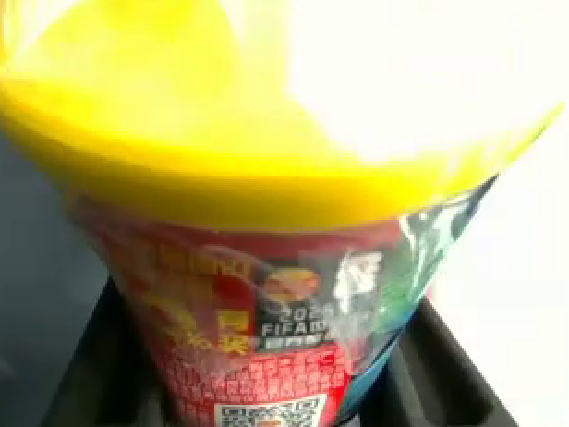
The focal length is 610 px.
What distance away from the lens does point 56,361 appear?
0.245 metres

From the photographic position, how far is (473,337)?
18.56 inches

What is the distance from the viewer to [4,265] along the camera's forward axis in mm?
270

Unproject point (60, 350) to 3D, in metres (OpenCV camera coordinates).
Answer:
(-0.096, 0.058, 0.248)

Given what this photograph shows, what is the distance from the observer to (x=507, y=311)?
487mm

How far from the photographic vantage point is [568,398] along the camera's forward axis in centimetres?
45.3

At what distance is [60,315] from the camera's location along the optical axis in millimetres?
258

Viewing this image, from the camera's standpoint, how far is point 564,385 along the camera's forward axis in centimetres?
45.8

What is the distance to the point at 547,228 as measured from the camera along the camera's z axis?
1.769 ft

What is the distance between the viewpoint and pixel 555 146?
0.596 meters
